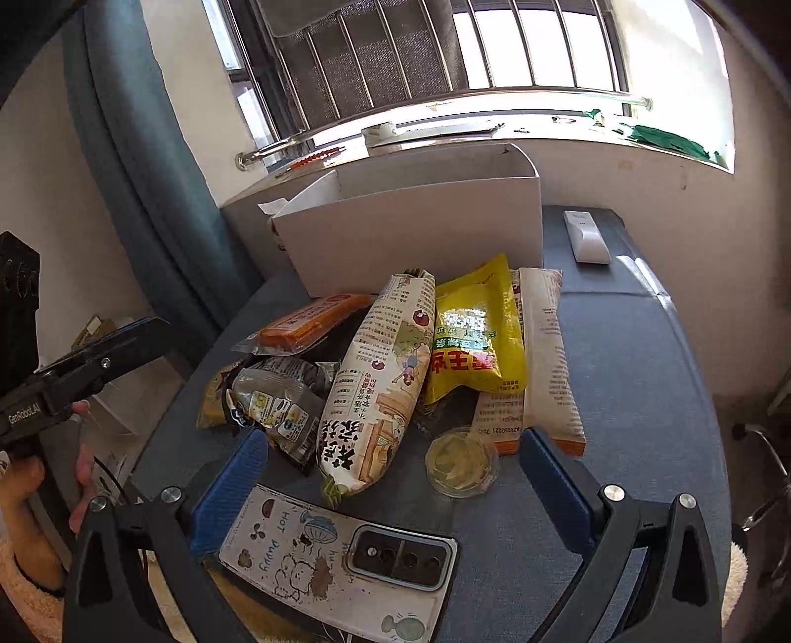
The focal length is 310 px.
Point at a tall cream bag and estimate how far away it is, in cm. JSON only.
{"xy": [381, 381], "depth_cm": 17.5}
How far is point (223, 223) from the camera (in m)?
0.639
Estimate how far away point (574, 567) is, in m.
0.114
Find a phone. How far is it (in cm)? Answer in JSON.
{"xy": [336, 559], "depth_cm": 14.9}
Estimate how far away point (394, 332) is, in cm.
20.2
